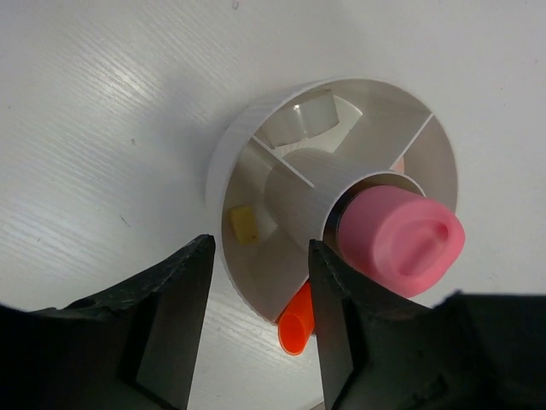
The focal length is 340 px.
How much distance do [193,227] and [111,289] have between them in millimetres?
169

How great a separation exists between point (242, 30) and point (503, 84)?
24.9cm

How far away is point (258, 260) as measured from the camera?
0.232 metres

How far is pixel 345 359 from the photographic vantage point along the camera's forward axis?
7.4 cm

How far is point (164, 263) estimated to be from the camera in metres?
0.109

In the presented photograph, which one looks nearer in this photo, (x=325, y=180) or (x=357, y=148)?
(x=325, y=180)

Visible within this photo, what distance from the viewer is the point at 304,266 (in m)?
0.188

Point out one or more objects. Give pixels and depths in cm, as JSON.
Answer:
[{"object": "orange cap", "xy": [296, 321], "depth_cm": 17.1}]

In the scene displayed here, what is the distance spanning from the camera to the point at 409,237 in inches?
5.02

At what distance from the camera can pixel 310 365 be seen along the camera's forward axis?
328 mm

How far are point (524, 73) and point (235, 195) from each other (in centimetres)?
29.8

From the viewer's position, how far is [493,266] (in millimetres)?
371

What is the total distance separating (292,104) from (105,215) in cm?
15.5

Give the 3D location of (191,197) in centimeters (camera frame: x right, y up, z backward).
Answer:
(-6.1, 0.8, -25.0)

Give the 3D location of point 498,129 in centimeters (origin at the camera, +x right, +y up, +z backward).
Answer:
(21.8, 7.6, -32.1)

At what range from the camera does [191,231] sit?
10.10 inches

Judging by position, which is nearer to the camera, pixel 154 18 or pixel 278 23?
pixel 154 18
